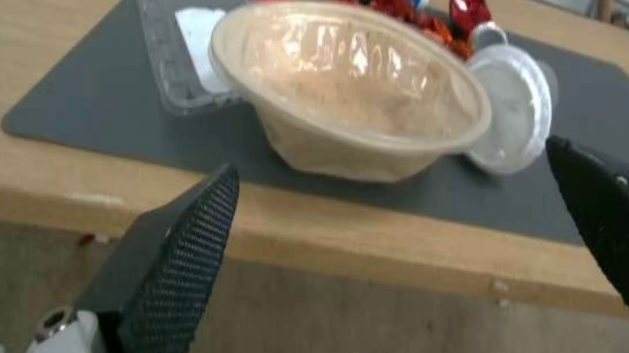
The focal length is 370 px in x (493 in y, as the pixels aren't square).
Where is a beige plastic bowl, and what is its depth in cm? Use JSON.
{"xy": [357, 98], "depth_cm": 31.1}
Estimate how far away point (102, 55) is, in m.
0.294
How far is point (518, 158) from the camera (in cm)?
29.7
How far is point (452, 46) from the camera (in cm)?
44.6
